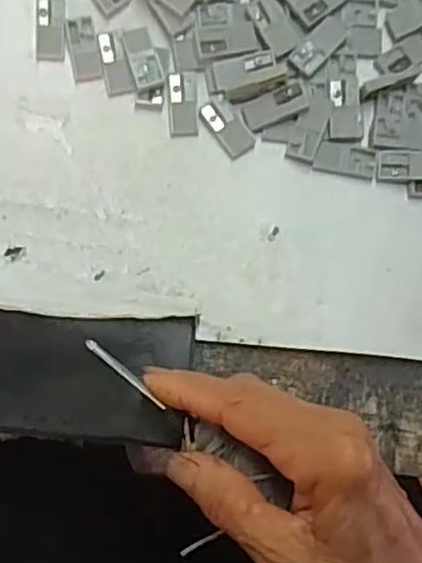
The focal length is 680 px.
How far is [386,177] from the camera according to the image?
32.3cm

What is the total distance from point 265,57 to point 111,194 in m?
0.093

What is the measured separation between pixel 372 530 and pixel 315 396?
0.095 metres

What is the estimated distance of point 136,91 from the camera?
31.8 cm

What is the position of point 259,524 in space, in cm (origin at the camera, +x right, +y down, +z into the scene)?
(1.6, 8.3, 22.7)

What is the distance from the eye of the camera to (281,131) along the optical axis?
0.320m

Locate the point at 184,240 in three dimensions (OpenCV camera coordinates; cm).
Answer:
(-1.3, -1.8, 31.3)

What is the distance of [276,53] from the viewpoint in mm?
326

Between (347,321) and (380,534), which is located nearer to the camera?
(380,534)

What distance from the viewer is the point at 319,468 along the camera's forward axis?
0.219m

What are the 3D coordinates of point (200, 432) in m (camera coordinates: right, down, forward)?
(-0.004, 0.057, 0.253)

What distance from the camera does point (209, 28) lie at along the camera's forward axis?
12.83 inches

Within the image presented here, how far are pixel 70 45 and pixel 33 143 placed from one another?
0.049m

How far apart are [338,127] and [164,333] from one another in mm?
122

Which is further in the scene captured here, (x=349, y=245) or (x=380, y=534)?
(x=349, y=245)

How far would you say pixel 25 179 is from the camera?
1.017 feet

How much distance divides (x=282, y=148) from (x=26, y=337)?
143 millimetres

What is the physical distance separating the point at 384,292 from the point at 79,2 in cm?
19.3

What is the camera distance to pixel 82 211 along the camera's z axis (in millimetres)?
311

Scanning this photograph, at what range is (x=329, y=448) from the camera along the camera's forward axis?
0.722ft
